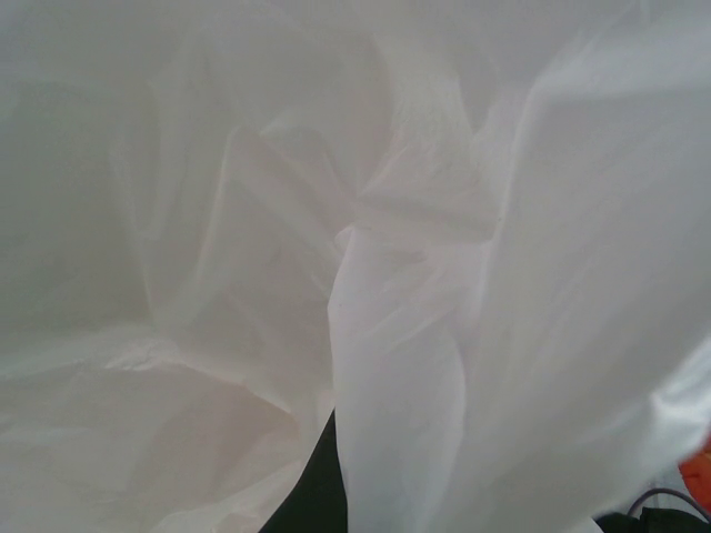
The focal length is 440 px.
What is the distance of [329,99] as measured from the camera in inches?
9.26

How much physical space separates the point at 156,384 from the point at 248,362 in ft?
0.157

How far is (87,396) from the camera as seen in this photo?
20.4 cm

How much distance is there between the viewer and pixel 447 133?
0.228 metres

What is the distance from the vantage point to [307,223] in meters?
0.237

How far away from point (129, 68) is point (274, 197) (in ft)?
0.335

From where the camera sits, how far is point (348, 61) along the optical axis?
0.234 m

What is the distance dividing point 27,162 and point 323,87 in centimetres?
15.0

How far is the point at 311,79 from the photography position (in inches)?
9.26

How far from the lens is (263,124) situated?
9.14 inches

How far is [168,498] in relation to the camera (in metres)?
0.219

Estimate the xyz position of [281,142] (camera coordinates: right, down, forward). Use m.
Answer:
(-0.039, -0.067, 0.233)

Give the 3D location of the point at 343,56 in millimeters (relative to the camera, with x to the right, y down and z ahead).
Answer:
(-6, -115, 234)

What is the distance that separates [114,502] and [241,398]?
0.248 feet

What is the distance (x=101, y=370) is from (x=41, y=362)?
25 millimetres

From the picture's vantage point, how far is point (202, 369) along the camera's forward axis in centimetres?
23.3

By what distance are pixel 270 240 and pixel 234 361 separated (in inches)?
2.74

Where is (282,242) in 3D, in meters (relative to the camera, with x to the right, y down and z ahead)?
(-0.039, -0.014, 0.238)
